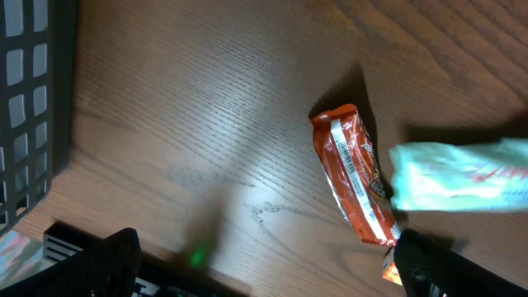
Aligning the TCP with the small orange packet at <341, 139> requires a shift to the right.
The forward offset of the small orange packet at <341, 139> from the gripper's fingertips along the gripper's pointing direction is 0.141 m.
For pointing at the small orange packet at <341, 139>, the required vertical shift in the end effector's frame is down.
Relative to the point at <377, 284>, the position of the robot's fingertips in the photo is higher.
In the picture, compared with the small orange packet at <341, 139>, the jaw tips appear lower.
